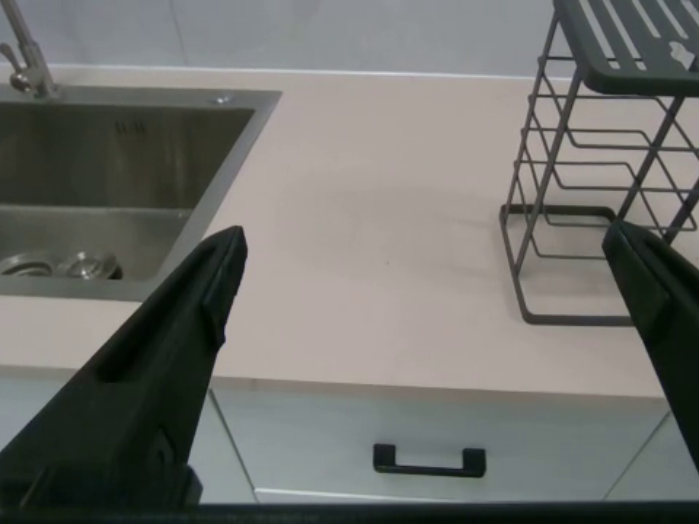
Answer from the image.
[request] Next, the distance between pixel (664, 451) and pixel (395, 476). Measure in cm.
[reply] It's about 24.6 cm.
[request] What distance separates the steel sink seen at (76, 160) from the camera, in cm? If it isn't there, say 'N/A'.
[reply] The depth is 73.6 cm.
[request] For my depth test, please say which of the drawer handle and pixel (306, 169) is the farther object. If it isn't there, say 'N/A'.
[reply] Pixel (306, 169) is further.
